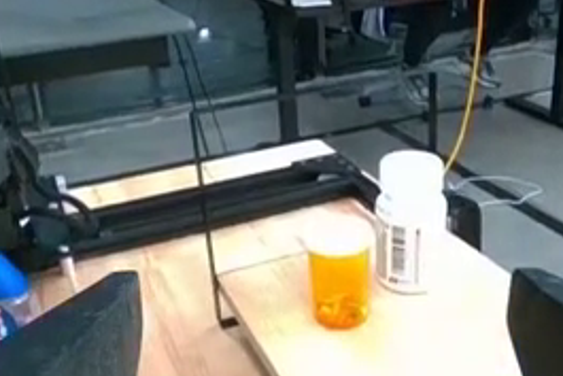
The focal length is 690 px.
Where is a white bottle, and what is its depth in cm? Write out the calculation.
Position in the image: (411, 207)
Endpoints: (408, 292), (413, 152)
Size in pixels = √((413 - 408)² + (292 - 152)²) = 140 px
Actual size ≈ 10.1 cm
Depth = focal length × actual size / size in pixels = 690 × 10.1 / 140 = 49.8 cm
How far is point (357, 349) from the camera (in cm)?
44.2
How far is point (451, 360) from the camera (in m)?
0.427
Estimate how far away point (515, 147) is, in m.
3.017
